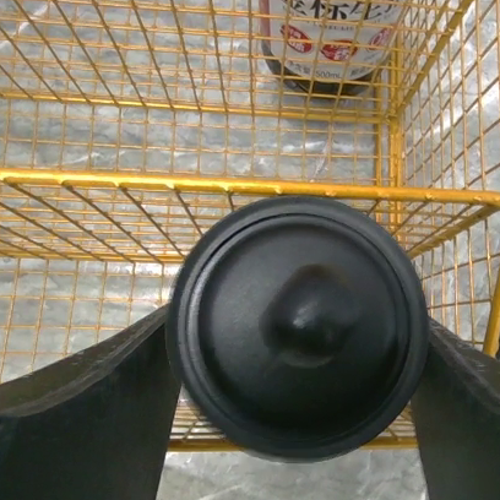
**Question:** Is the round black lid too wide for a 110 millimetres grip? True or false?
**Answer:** false

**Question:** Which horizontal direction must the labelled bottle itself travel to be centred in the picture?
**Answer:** left

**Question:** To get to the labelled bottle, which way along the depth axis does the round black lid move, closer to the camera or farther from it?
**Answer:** farther

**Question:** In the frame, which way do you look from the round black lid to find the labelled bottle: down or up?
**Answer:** up

